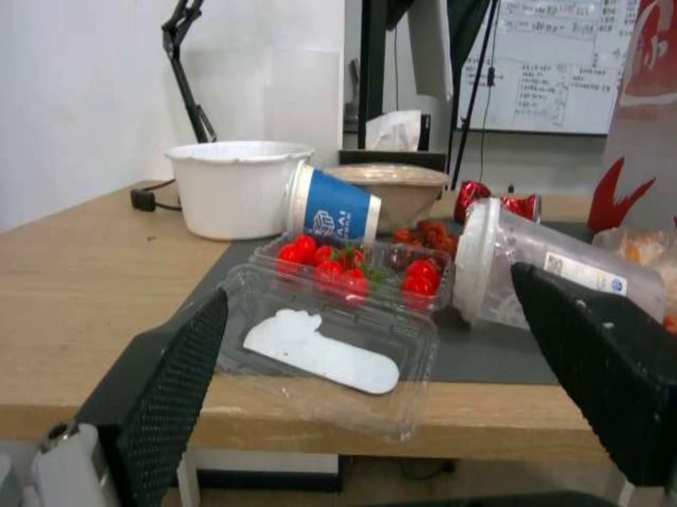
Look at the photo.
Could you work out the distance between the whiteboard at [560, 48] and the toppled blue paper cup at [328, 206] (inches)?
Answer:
107.2 in
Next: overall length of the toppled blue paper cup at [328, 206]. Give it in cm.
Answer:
11.7 cm
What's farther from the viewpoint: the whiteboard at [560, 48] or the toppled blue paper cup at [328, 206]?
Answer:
the whiteboard
